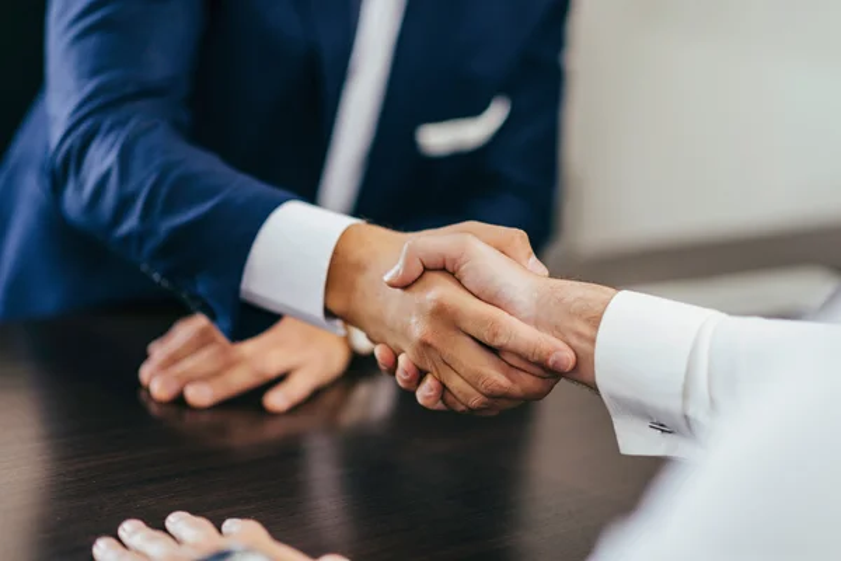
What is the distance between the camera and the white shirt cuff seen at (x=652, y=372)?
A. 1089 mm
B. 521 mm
A.
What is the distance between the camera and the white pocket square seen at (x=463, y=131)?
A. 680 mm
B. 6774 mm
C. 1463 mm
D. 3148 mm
C.
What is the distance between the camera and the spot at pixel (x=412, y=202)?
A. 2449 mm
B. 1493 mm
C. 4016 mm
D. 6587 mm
B.
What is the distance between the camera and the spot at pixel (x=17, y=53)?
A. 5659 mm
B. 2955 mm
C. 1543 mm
C.
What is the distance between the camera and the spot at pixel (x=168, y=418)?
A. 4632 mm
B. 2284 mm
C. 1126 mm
C.
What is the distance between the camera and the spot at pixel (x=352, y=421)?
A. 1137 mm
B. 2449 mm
A.
